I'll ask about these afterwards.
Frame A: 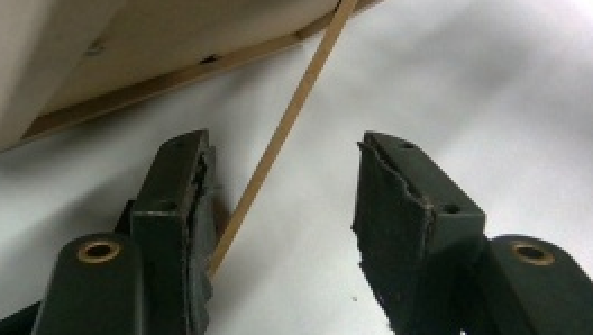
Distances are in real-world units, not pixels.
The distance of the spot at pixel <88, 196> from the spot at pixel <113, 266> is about 6.9cm.
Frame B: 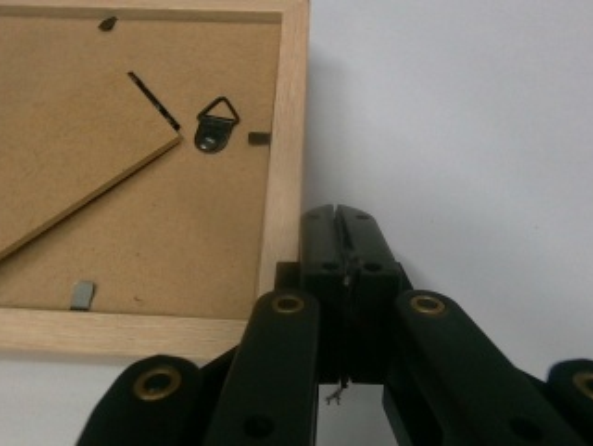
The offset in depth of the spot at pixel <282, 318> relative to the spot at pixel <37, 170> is -4.3cm.
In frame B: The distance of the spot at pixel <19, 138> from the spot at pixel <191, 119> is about 4.9cm.
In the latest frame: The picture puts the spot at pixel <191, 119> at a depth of 11.8cm.
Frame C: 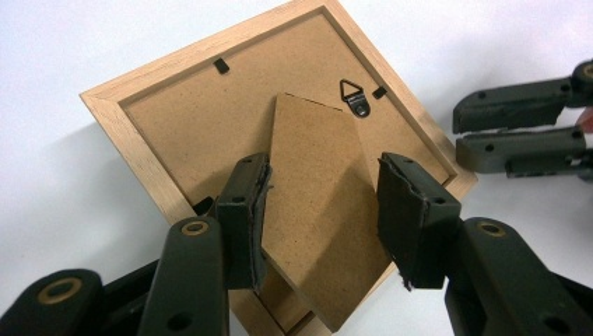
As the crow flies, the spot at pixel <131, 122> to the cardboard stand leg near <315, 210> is 6.8cm.
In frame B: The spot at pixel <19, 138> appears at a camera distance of 11.4cm.
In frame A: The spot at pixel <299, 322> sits 13.4cm from the camera.
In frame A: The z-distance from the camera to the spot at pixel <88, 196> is 12.5cm.
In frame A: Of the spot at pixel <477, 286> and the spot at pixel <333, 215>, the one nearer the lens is the spot at pixel <477, 286>.
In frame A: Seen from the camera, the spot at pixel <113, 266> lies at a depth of 6.4cm.
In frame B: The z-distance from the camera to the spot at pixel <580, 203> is 13.6cm.
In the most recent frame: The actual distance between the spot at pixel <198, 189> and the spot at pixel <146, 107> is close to 3.4cm.
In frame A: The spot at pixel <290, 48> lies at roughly 18.2cm from the camera.
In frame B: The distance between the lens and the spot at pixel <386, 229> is 13.1cm.
